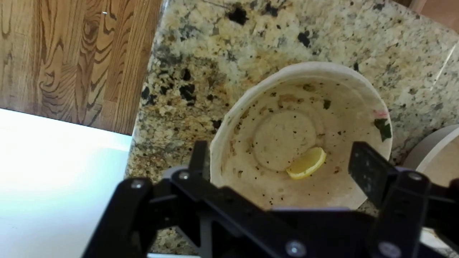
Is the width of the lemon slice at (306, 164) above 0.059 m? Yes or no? No
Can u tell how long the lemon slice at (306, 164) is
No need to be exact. Approximately 5 cm.
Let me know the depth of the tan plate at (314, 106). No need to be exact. The depth is 32 cm.
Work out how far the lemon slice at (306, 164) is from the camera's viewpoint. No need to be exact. Roughly 33 cm.
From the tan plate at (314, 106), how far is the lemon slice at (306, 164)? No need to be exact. 7 cm
